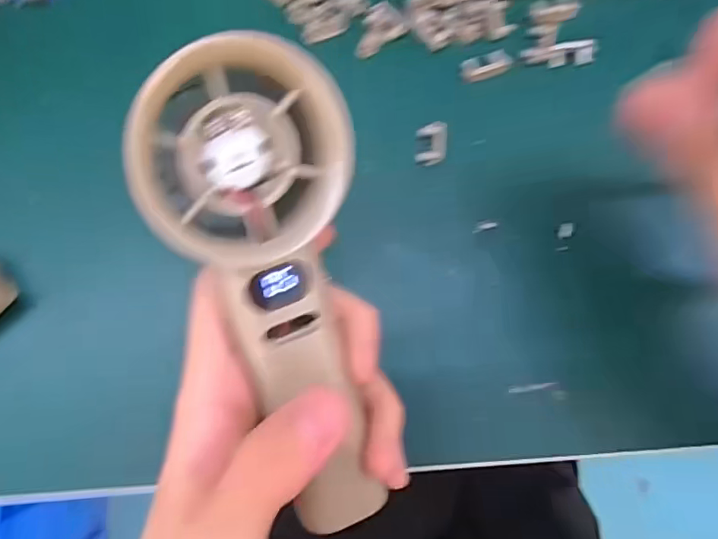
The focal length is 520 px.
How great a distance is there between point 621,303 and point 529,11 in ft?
0.474

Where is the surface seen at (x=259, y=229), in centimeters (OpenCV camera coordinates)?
(-2.9, -1.1, 14.7)

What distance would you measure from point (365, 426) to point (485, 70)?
0.564 feet

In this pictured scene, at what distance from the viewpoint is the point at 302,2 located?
0.820 ft

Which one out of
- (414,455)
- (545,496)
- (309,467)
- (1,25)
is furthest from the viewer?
(545,496)

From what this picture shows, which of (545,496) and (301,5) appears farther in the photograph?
(545,496)

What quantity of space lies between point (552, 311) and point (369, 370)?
13.8 centimetres

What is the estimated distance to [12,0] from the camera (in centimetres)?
23.5

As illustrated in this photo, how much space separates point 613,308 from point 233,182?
206 millimetres

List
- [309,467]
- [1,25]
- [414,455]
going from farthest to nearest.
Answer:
1. [414,455]
2. [1,25]
3. [309,467]

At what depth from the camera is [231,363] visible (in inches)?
6.40

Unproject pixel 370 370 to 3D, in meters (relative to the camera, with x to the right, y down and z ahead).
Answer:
(0.003, 0.035, 0.181)

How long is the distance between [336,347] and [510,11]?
7.30 inches

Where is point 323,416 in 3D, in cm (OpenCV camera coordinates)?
(-1.1, 4.1, 14.3)

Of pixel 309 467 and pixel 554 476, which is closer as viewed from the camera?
pixel 309 467

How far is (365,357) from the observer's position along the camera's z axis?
17.9 centimetres

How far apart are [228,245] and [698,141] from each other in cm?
14.1

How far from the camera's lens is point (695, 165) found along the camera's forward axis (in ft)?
0.568

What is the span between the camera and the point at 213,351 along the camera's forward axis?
16.2cm

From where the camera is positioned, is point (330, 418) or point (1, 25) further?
point (1, 25)

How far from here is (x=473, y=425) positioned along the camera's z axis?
30.1 centimetres

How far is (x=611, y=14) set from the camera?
26.4cm

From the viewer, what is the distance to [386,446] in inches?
7.28
